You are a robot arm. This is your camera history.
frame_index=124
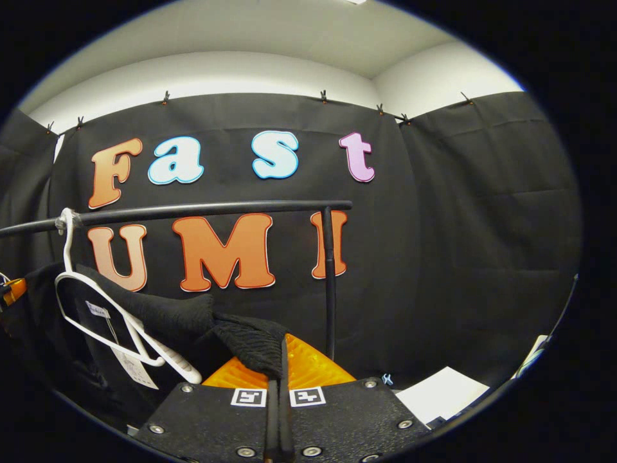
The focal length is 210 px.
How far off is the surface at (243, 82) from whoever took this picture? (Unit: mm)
831
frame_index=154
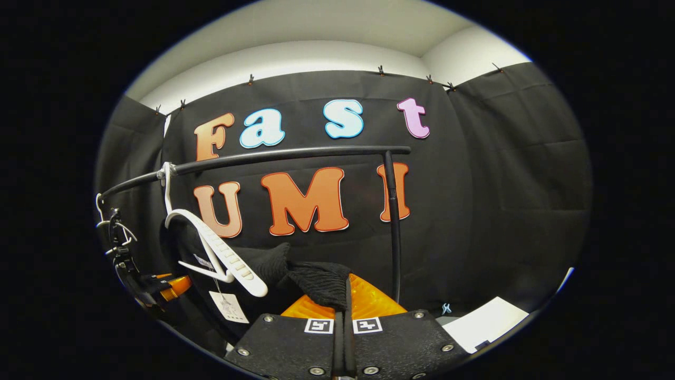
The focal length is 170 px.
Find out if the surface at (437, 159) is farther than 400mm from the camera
yes
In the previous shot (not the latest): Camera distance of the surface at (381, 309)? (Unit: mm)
989
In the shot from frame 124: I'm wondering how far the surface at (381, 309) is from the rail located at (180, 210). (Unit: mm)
1077
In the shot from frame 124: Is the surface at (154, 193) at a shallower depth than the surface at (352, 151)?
yes
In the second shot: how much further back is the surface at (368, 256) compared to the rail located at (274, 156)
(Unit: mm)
538
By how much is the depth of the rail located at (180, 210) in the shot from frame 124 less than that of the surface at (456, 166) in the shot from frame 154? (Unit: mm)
643
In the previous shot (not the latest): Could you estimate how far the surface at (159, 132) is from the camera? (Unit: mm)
626
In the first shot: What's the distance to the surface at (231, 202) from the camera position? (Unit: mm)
273
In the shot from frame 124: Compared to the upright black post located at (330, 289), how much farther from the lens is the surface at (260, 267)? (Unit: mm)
383
